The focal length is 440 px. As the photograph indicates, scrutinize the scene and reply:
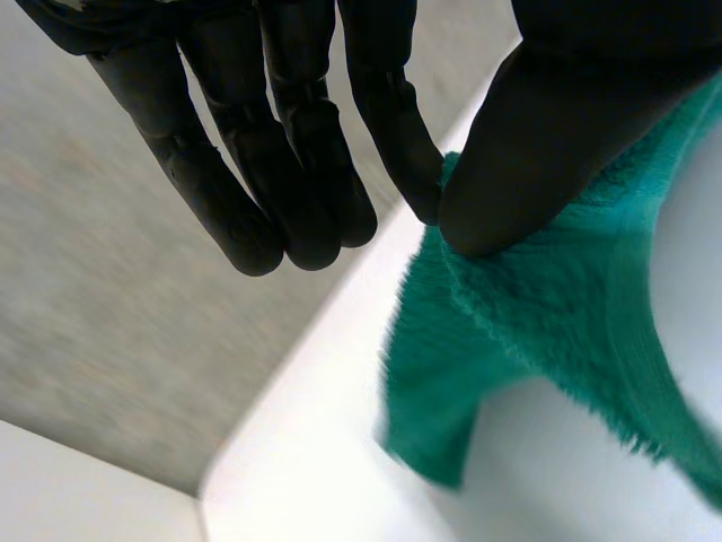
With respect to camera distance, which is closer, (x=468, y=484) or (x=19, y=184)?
(x=468, y=484)

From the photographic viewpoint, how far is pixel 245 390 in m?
0.701

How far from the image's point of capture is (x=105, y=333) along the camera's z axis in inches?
23.58

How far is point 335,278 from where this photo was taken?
739 millimetres

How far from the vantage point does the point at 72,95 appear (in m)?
0.535

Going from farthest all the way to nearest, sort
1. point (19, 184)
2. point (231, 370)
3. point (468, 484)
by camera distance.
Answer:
point (231, 370), point (19, 184), point (468, 484)

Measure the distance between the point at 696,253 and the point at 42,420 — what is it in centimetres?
75.6

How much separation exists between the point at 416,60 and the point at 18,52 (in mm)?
541

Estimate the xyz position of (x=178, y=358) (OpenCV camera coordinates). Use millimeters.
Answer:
(-269, 123, 647)

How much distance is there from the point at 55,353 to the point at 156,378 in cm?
13.0

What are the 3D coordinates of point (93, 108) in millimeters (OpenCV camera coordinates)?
(-335, -207, 547)

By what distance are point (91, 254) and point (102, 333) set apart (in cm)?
10.9

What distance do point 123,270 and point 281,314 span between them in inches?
9.23

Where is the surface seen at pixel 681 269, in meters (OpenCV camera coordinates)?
(0.245, -0.004, 0.336)

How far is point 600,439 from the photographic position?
311mm

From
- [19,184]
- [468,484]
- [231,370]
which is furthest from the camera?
[231,370]

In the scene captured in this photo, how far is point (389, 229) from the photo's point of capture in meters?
0.743

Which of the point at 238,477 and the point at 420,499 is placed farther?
the point at 238,477

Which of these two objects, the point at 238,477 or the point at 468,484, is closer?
the point at 468,484

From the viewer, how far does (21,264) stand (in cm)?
54.3

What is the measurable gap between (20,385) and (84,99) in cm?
37.3

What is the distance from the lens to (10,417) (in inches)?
22.46

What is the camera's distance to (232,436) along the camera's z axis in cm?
69.8
